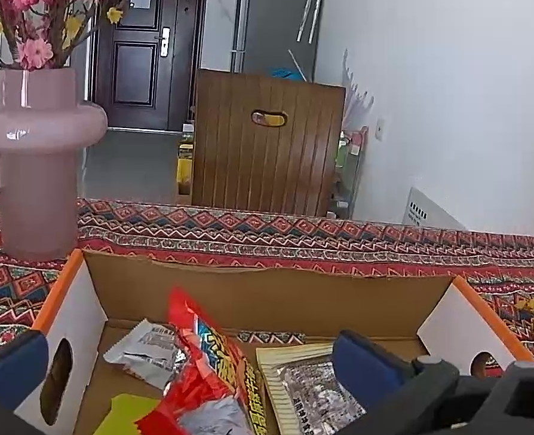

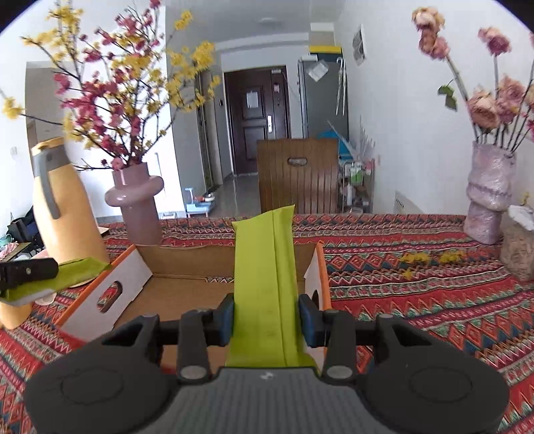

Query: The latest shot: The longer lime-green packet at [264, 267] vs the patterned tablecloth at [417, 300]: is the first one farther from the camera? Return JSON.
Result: {"value": false}
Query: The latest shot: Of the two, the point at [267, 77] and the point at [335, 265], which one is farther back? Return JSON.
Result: {"value": "point at [267, 77]"}
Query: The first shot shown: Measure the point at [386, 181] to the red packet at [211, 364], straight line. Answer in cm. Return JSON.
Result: {"value_cm": 170.0}
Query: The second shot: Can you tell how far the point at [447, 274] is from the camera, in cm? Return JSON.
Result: {"value_cm": 35.9}
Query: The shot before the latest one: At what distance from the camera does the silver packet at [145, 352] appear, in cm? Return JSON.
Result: {"value_cm": 30.4}
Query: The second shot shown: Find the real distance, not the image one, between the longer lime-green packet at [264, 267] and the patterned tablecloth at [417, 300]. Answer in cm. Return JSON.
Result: {"value_cm": 30.1}
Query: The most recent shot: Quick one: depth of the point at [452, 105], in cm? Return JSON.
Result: {"value_cm": 37.9}
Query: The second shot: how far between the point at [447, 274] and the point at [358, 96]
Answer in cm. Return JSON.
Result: {"value_cm": 230.0}
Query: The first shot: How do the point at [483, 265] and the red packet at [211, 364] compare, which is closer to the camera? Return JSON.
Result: {"value": "red packet at [211, 364]"}
